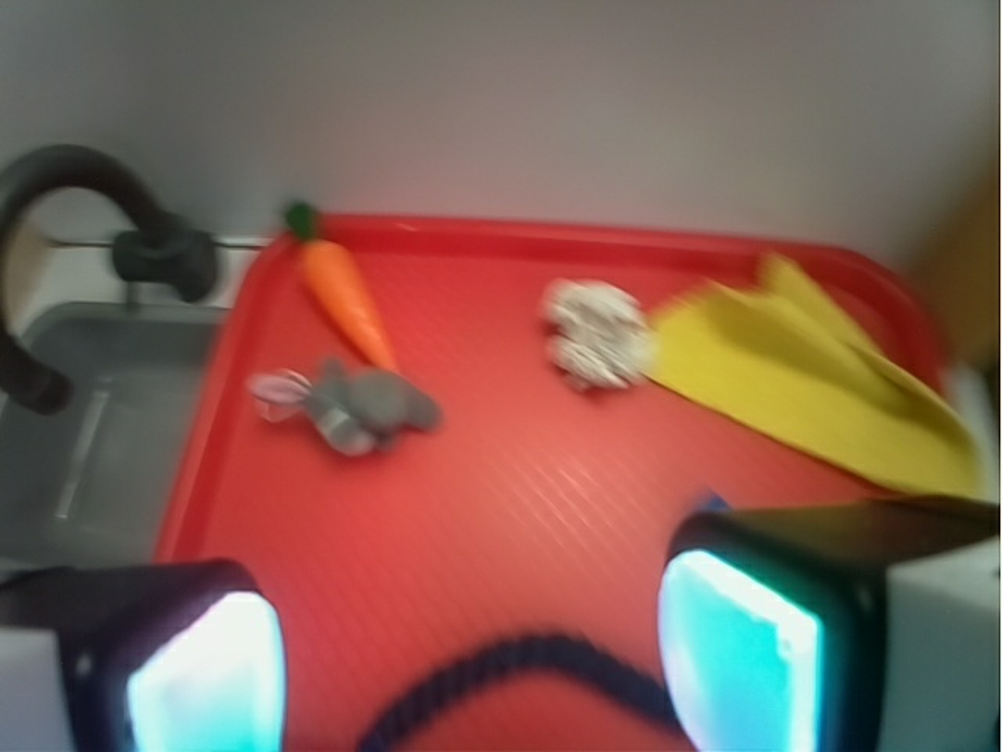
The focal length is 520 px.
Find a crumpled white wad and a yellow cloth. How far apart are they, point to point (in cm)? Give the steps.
Crumpled white wad: at (595, 332), depth ≈ 28.5 cm
Yellow cloth: at (814, 394), depth ≈ 28.1 cm
Gap across the image ≈ 12.9 cm
Depth gap = 28.5 − 28.1 = 0.4 cm
Total distance = √(gap across the image² + depth gap²) = √(12.9² + 0.4²) = 12.9 cm
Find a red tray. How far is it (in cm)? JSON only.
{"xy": [517, 519], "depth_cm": 26.2}
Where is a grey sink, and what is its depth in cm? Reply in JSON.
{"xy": [79, 455], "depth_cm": 28.9}
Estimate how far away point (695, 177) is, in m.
0.29
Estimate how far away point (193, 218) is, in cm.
33.6
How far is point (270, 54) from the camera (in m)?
0.24
